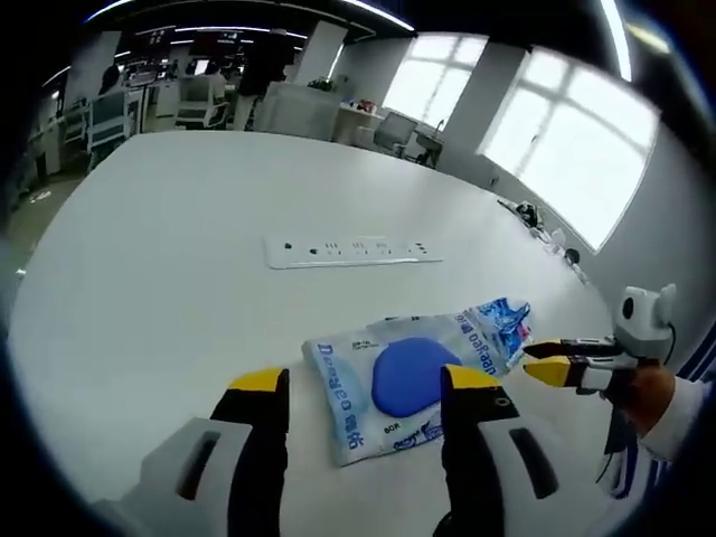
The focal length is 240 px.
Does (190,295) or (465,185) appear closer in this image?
(190,295)

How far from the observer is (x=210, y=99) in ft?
4.78

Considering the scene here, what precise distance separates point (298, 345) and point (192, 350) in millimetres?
97

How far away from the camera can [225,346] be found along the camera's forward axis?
0.17m

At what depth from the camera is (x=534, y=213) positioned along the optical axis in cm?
123.1

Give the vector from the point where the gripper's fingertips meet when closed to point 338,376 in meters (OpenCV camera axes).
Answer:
(-0.018, 0.035, 0.045)

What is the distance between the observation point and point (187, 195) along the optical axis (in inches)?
11.12

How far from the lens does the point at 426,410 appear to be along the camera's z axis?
0.588ft

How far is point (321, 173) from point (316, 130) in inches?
36.63

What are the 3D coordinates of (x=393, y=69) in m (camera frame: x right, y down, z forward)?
(0.529, -3.728, 3.292)

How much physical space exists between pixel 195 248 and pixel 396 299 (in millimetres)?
254

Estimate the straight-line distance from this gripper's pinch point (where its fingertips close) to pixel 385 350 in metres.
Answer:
0.09

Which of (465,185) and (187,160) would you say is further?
(465,185)

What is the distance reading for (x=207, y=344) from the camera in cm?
16.1

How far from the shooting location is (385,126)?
2579 millimetres

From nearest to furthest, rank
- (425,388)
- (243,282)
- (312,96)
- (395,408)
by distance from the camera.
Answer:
(395,408) → (425,388) → (243,282) → (312,96)

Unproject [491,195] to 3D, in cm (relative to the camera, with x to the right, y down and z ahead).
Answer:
(78.4, -44.4, 126.7)

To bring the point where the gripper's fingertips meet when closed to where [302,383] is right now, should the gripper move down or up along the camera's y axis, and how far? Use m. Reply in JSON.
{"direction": "down", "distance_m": 0.045}

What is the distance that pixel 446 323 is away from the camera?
0.857 feet

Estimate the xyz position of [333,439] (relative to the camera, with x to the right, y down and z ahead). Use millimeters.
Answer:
(-24, 133, 146)

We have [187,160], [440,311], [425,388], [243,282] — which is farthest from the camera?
[187,160]

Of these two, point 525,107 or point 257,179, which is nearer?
point 257,179

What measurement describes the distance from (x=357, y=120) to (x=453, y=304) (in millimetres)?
3214

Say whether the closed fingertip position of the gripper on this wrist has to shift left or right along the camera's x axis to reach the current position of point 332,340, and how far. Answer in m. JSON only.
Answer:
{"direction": "left", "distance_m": 0.025}

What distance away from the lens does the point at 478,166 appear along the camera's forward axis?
2.32m

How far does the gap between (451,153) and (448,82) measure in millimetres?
1249

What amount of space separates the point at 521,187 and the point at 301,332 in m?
2.54
